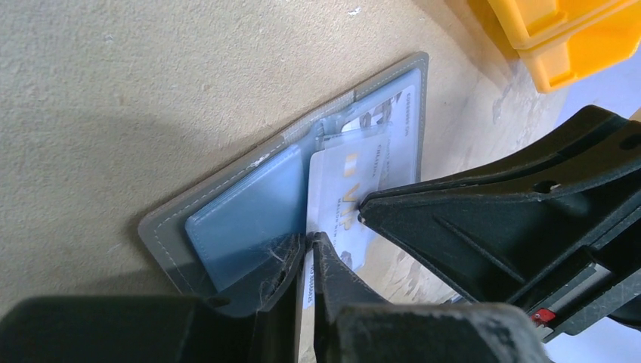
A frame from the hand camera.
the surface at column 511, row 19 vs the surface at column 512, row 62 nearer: surface at column 511, row 19
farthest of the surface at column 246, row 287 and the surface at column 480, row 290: surface at column 480, row 290
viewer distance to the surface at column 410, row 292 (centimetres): 32.0
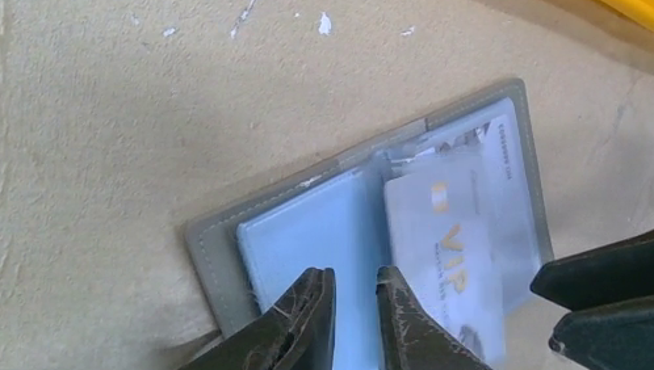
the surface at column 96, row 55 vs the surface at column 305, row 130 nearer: surface at column 96, row 55
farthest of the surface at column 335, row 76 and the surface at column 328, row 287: surface at column 335, row 76
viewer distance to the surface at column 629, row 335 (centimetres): 16.4
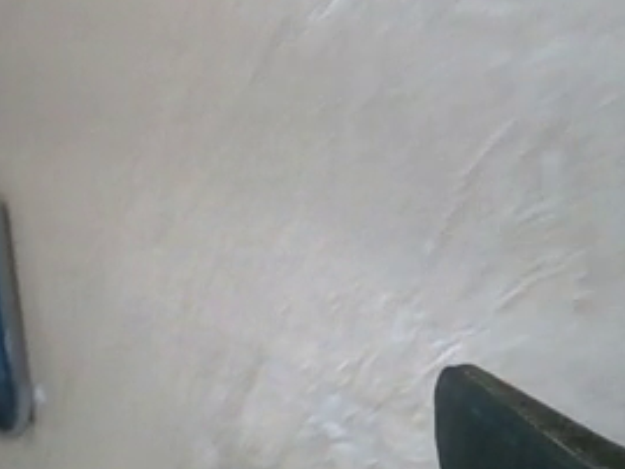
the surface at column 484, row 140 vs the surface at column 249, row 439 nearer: surface at column 484, row 140
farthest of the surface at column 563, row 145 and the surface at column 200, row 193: surface at column 200, row 193
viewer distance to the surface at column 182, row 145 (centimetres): 24.7
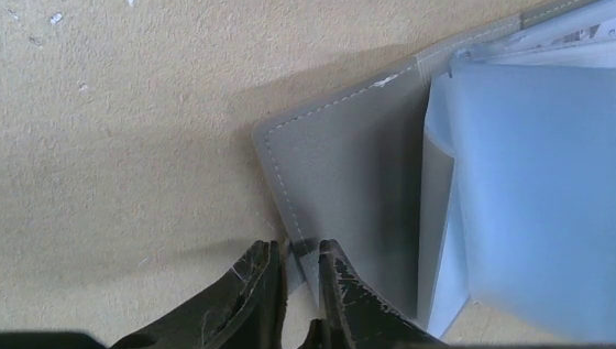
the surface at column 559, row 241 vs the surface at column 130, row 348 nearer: surface at column 130, row 348
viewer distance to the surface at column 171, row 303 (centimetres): 16.5
